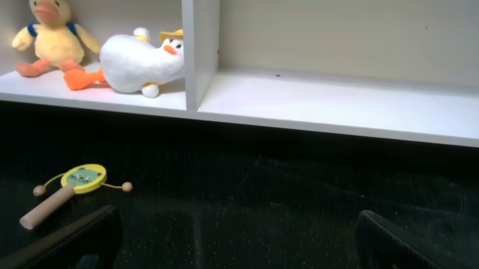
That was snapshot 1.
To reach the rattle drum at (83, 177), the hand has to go left.
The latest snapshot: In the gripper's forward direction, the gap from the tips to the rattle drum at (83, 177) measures 0.17 m.
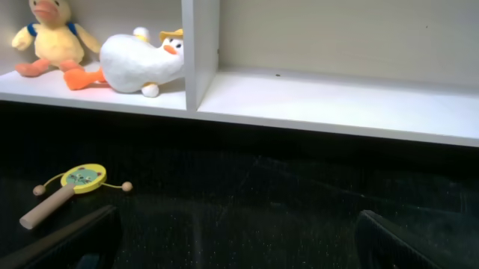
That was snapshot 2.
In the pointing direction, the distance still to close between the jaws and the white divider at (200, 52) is 0.25 m.
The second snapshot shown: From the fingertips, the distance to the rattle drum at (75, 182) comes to 0.28 m.
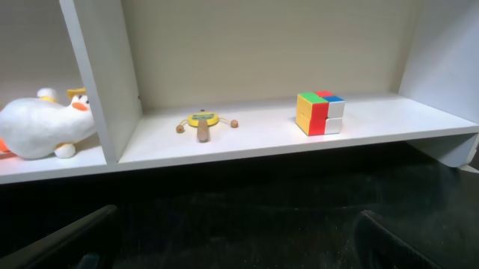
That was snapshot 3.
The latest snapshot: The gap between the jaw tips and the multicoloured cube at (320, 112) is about 0.27 m.
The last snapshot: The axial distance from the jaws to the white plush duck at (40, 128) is 0.19 m.
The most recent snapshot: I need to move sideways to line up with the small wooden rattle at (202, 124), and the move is 0.06 m left.
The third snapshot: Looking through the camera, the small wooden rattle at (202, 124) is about 0.38 m away.
